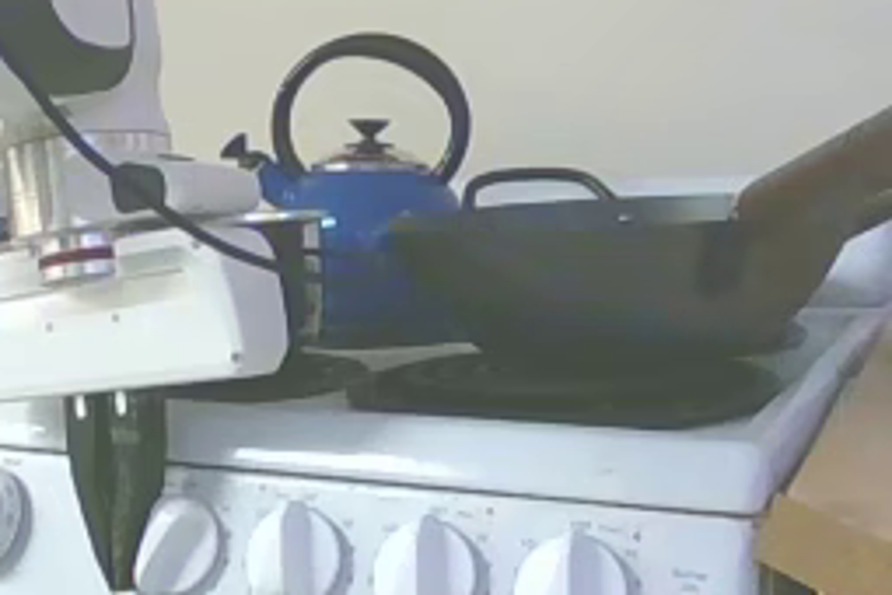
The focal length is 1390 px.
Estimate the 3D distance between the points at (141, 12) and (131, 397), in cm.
19.1
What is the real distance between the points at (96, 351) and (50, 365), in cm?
3.2
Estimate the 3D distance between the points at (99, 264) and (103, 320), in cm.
2.8
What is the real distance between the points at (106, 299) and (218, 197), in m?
0.08
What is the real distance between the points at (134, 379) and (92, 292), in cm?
5.1
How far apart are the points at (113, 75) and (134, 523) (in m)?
0.22
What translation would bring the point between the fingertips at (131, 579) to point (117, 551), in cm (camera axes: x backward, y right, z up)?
0.9, -0.6, 1.6
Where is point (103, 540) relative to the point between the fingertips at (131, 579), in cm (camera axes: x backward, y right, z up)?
0.4, -1.3, 2.0
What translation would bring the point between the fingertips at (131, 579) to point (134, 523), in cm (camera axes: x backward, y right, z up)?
1.3, 0.4, 3.0
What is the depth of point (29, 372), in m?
0.71
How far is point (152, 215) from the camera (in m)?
0.64
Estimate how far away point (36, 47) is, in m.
0.59
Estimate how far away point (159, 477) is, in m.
0.69
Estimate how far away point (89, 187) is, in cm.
65.7
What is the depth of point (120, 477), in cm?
68.3
